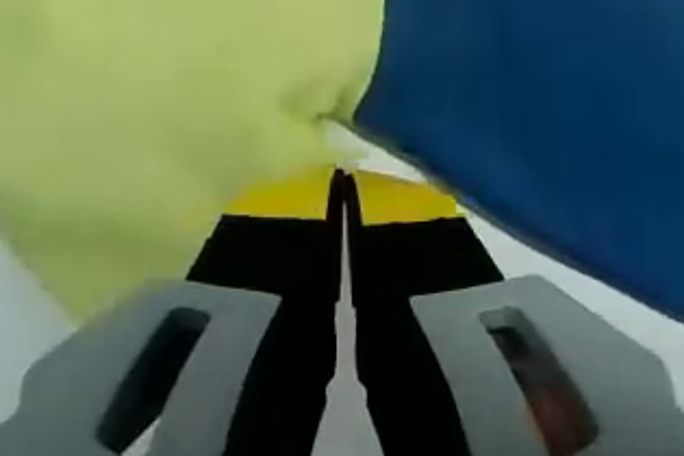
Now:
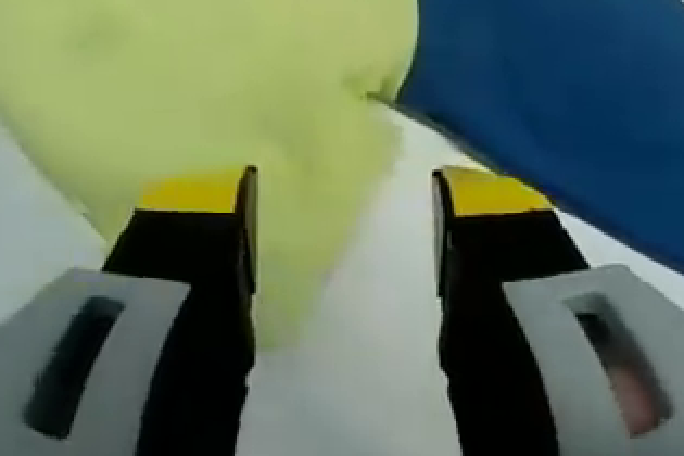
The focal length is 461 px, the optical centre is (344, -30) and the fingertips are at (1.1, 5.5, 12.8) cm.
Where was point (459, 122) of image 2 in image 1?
[433, 136]
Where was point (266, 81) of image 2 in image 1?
[196, 83]
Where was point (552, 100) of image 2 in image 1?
[556, 108]
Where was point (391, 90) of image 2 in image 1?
[353, 94]
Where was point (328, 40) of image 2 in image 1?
[271, 30]
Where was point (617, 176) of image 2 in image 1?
[628, 208]
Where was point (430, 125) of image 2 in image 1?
[397, 140]
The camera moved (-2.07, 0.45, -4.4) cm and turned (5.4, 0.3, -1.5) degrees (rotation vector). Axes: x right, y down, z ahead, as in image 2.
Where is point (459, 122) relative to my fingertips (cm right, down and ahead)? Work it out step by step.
Same point in image 1: (433, 136)
Lens distortion: small
Without the rotation = (433, 136) rotated by (-5.4, -0.3, 1.5) degrees = (429, 189)
Disparity in y = 189 − 122 = 67 px
Pixels from centre = 189 − (-30) = 219 px
Depth = (focal length × move down − pixels from centre × move ahead) / disparity = (461 × 0.45 − 219 × (-4.4)) / 67 = (207.45 − (-963.6)) / 67 = 1171.05 / 67 = 17.5 cm
Right of the camera ≈ 4.6 cm
Down from the camera ≈ 6.2 cm
From the fingertips = (right, down, depth) − fingertips = (4.6, 6.2, 17.5) − (1.1, 5.5, 12.8) = (3.5, 0.7, 4.7) cm
Between the fingers? no
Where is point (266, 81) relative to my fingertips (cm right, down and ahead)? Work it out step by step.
Same point in image 1: (196, 83)
Lens distortion: small
Without the rotation = (196, 83) rotated by (-5.4, -0.3, 1.5) degrees = (186, 126)
Disparity in x = 186 − 266 = -80 px
Pixels from centre = 186 − 344 = -158 px
Depth = (focal length × move right − pixels from centre × move ahead) / disparity = (461 × (-2.07) − (-158) × (-4.4)) / (-80) = (-954.27 − 695.2) / (-80) = -1649.47 / (-80) = 20.6 cm
Right of the camera ≈ -3.6 cm
Down from the camera ≈ 5.1 cm
From the fingertips = (right, down, depth) − fingertips = (-3.6, 5.1, 20.6) − (1.1, 5.5, 12.8) = (-4.7, -0.4, 7.8) cm
Between the fingers? no
